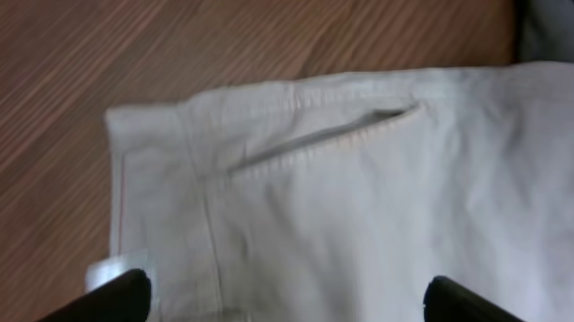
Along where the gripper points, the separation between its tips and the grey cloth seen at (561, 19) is 21.5 centimetres.
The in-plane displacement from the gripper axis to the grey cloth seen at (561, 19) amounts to 21.9 centimetres right and 7.2 centimetres up.
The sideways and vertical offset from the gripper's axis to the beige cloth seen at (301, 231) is 0.8 centimetres right and 5.3 centimetres down.
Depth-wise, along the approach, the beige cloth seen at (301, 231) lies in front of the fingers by 10.0 centimetres.
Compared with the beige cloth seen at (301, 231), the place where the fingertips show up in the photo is lower.
